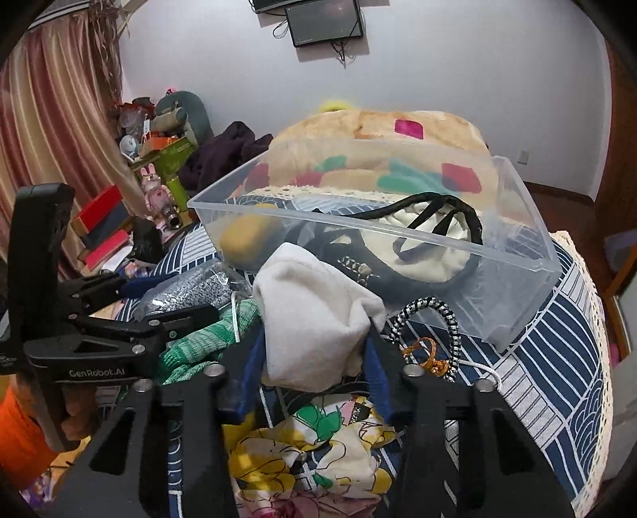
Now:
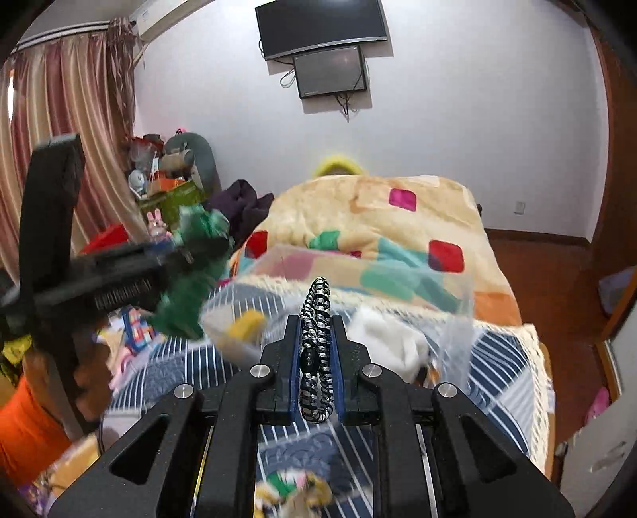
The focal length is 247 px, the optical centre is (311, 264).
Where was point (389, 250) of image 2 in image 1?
[402, 167]
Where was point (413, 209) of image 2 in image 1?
[420, 137]
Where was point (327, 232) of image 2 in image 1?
[333, 157]
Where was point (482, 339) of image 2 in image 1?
[522, 233]
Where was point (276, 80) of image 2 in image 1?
[268, 31]
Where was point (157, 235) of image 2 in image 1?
[151, 190]
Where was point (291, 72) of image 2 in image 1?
[283, 23]
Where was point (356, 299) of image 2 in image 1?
[378, 196]
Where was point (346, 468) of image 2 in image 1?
hidden
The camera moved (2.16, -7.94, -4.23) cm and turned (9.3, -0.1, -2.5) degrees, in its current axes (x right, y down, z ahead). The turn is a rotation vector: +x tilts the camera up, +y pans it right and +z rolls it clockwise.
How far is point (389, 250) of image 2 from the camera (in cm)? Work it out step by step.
Match in image 1: (402, 167)
Lens distortion: too large to triangulate
Depth ≈ 50.5 cm
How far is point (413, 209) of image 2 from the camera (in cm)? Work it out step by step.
Match in image 1: (420, 137)
Lens distortion: too large to triangulate
Depth ≈ 65.3 cm
